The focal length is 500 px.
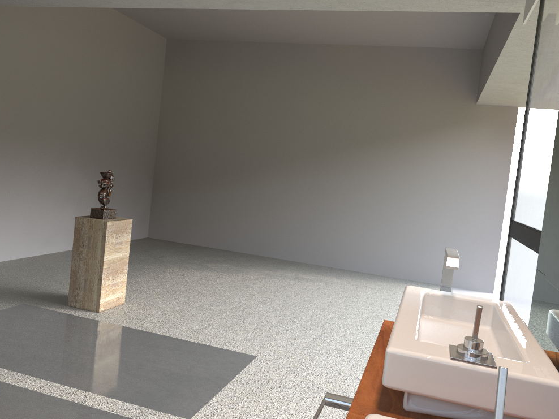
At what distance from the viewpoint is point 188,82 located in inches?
290

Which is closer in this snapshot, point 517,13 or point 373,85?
point 517,13

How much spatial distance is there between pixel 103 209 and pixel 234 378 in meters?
1.75

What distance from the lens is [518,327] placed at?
1.36 m

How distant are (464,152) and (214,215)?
354 cm

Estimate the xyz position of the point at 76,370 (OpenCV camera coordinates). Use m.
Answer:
(-1.12, 0.88, 2.77)

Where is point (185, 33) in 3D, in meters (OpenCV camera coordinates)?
(-1.32, -2.47, 6.99)

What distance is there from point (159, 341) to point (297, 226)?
381 centimetres

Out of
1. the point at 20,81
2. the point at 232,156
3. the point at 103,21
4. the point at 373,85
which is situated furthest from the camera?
the point at 232,156

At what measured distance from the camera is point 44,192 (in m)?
5.52

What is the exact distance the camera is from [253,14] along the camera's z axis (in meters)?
5.83

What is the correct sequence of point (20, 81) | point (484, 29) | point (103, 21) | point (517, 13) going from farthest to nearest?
point (103, 21)
point (484, 29)
point (20, 81)
point (517, 13)

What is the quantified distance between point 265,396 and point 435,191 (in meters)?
4.42

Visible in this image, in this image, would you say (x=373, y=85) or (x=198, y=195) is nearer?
(x=373, y=85)

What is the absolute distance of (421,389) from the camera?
1051 millimetres

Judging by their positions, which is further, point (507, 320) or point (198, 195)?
point (198, 195)

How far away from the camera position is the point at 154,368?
2914 mm

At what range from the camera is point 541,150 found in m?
3.56

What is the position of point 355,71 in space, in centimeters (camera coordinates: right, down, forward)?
(101, -184, 665)

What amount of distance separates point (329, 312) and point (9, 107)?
12.1 feet

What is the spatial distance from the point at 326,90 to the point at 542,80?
2659 millimetres

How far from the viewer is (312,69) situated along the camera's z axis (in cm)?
682

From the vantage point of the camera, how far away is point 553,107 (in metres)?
6.27
